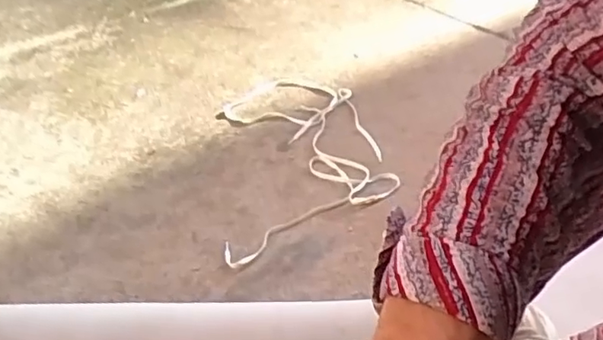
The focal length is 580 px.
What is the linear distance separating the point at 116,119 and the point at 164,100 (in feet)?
0.411

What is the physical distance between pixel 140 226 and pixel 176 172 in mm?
164

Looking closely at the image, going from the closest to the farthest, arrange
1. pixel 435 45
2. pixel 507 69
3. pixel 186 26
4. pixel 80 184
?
1. pixel 507 69
2. pixel 80 184
3. pixel 435 45
4. pixel 186 26

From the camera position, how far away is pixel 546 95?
25.2 centimetres

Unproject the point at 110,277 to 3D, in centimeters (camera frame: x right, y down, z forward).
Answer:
(-30.5, 17.1, 93.1)

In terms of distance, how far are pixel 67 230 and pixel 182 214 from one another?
0.691 feet

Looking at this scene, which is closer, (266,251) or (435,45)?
(266,251)

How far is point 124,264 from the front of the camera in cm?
94.9

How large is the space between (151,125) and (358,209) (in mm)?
562

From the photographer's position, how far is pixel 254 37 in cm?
176.3

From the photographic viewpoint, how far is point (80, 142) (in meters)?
1.317

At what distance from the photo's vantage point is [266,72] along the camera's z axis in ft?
5.162

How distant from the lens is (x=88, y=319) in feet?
2.591

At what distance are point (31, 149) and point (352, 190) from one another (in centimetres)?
74.7

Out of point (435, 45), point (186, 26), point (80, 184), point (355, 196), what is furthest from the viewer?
point (186, 26)

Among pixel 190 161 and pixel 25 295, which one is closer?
pixel 25 295

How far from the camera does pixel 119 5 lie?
82.79 inches

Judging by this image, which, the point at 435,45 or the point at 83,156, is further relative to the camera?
the point at 435,45

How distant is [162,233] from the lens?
39.54 inches

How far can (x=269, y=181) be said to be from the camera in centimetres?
112.1

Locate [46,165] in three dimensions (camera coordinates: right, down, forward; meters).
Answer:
(-0.552, -0.011, 1.255)

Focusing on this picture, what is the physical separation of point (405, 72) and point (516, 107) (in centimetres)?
125.1

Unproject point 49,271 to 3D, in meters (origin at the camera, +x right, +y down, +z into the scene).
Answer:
(-0.418, 0.169, 0.965)
